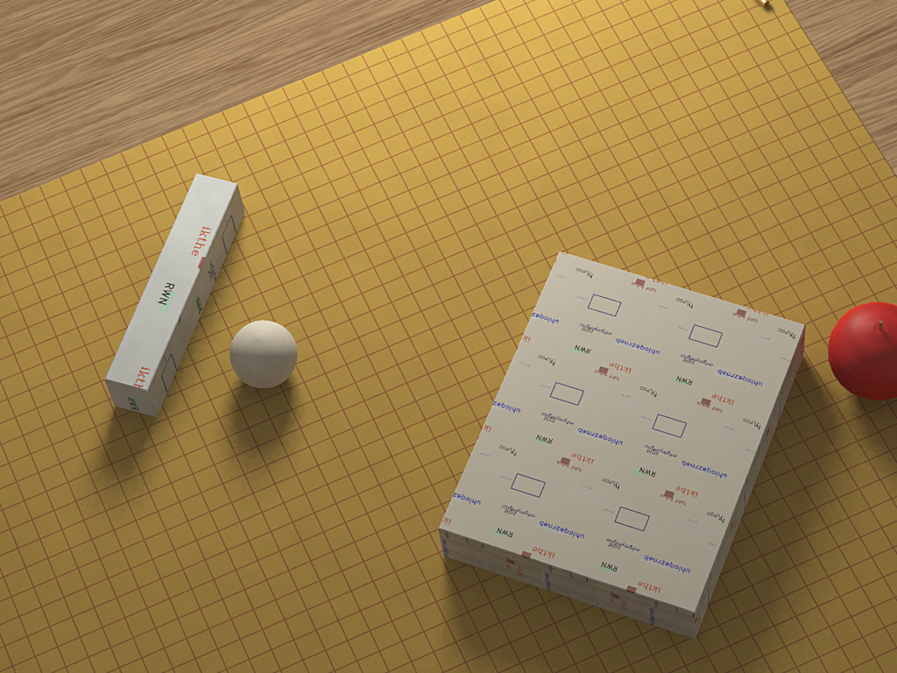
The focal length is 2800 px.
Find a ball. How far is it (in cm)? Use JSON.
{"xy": [263, 354], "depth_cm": 220.9}
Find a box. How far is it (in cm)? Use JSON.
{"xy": [624, 443], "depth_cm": 214.8}
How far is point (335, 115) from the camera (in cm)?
237.8
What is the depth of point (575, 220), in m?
2.308
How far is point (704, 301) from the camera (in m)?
2.204
